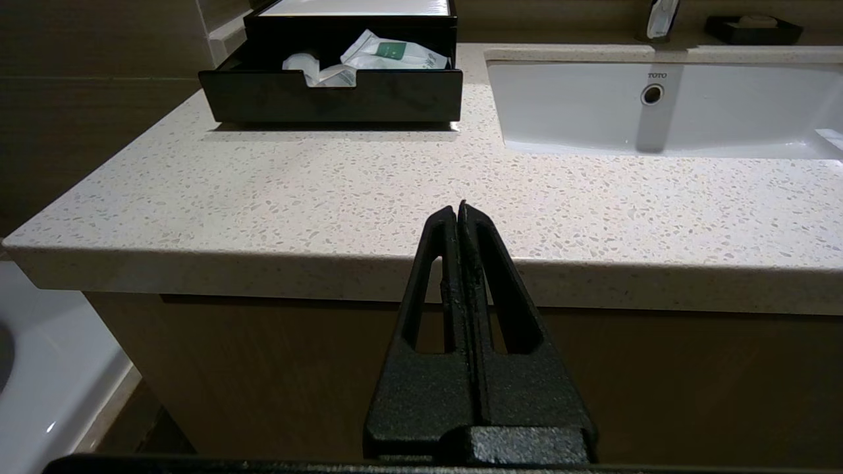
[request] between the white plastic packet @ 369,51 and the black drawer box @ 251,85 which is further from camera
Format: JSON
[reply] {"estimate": "white plastic packet"}
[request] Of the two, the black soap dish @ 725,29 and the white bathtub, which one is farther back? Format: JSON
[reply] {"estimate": "black soap dish"}
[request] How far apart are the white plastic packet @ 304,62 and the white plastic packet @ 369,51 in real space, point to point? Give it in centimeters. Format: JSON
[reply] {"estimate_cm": 7.7}
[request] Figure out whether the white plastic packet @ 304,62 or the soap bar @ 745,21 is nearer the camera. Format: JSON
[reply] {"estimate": "white plastic packet"}
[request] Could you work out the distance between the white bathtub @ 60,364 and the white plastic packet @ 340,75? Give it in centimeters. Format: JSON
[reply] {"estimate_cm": 42.1}
